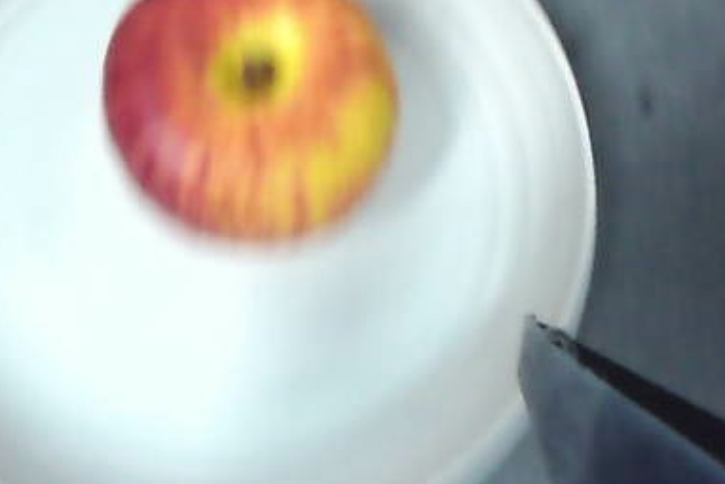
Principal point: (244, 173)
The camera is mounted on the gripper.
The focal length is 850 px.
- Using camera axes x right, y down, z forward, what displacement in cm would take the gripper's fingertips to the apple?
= 0.2, -4.3, 5.1
